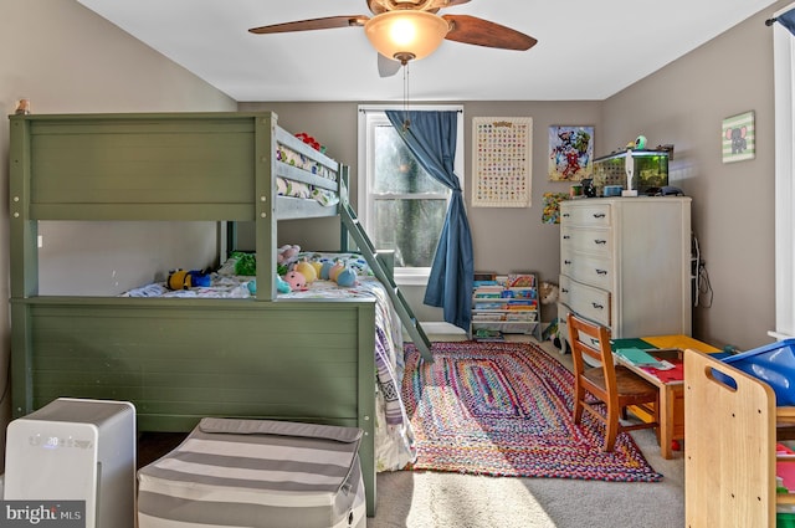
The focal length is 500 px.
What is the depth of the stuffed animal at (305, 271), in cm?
377.1
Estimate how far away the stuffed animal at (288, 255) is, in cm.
410.9
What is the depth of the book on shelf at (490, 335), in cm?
461.3
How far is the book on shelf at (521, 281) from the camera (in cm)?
463.7
